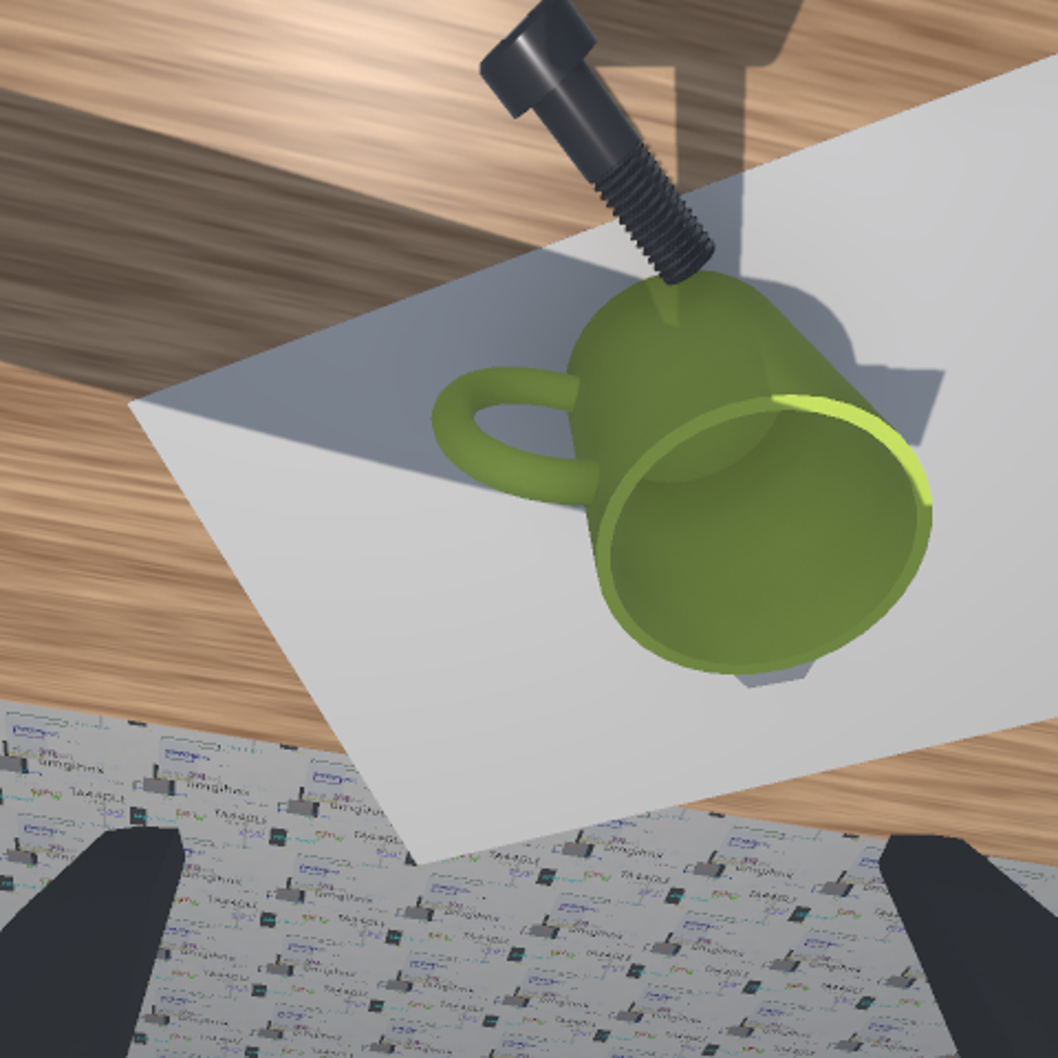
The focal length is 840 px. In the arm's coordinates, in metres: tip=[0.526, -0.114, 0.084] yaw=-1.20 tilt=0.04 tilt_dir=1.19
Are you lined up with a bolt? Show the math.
Bolt: at (594, 133)
Spot straight below the gripper: (518, 478)
Gap right in the picture ≈ 0.015 m
Gap up in the picture ≈ 0.061 m
Picture right, in the arm's axes = (cos(yaw), sin(yaw)) = (cos(-1.20), sin(-1.20)) = (0.362, -0.932)
Picture up, in the arm's axes = (-sin(yaw), cos(yaw)) = (0.932, 0.362)
Move = gap right × picture right + gap up × picture up = 0.015 × (0.362, -0.932) + 0.061 × (0.932, 0.362) = (0.062, 0.008) m
Target = tip + move = (0.526, -0.114) + (0.062, 0.008) = (0.588, -0.106) m
Distance to move = √(0.062² + 0.008²) = 0.063 m
Lined up (within 0.02 m)? 0.063 ≥ 0.02, so no
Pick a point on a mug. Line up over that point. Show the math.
Mug: at (728, 503)
Spot straight below the gripper: (518, 478)
Gap right in the picture ≈ 0.063 m
Gap up in the picture ≈ -0.034 m
Picture right, in the arm's axes = (cos(yaw), sin(yaw)) = (cos(-1.20), sin(-1.20)) = (0.362, -0.932)
Picture up, in the arm's axes = (-sin(yaw), cos(yaw)) = (0.932, 0.362)
Move = gap right × picture right + gap up × picture up = 0.063 × (0.362, -0.932) + (-0.034) × (0.932, 0.362) = (-0.009, -0.071) m
Target = tip + move = (0.526, -0.114) + (-0.009, -0.071) = (0.517, -0.185) m
Distance to move = √((-0.009)² + (-0.071)²) = 0.072 m
Lined up before the move (within 0.02 m)? 0.072 ≥ 0.02, so no
